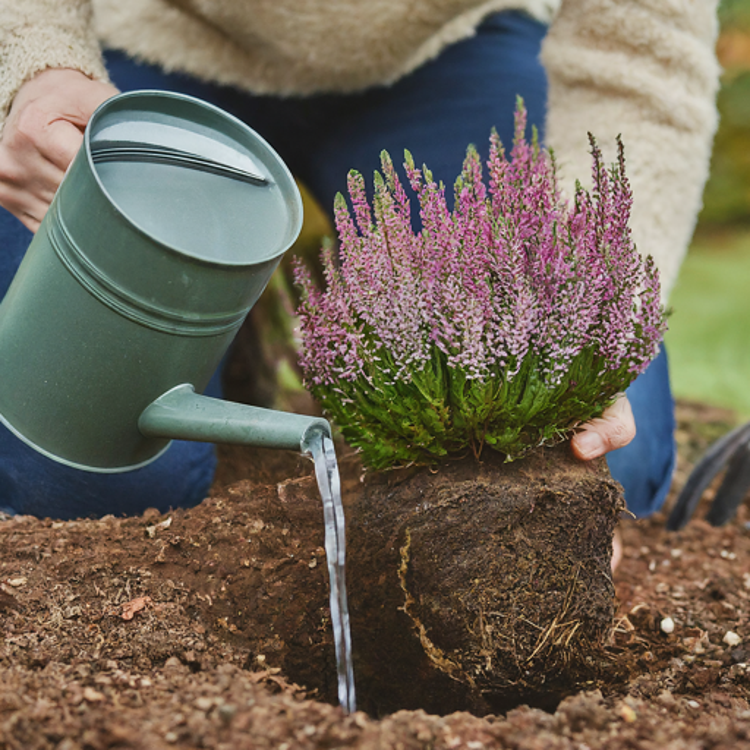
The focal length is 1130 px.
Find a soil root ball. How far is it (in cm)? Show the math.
Location: (482, 580)
Opposite edges: (356, 662), (620, 492)
Apparent size = √((620 - 356)² + (662 - 492)²) = 314 px
Real size ≈ 15.2 cm
Depth = focal length · real size / apparent size = 1130 · 15.2 / 314 = 54.7 cm
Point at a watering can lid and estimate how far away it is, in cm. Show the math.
Location: (194, 177)
Opposite edges: (93, 117), (293, 239)
Apparent size = √((293 - 93)² + (239 - 117)²) = 234 px
Real size ≈ 11.0 cm
Depth = focal length · real size / apparent size = 1130 · 11.0 / 234 = 53.1 cm
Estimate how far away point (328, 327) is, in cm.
56.4
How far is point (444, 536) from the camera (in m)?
0.55
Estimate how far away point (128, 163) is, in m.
0.52
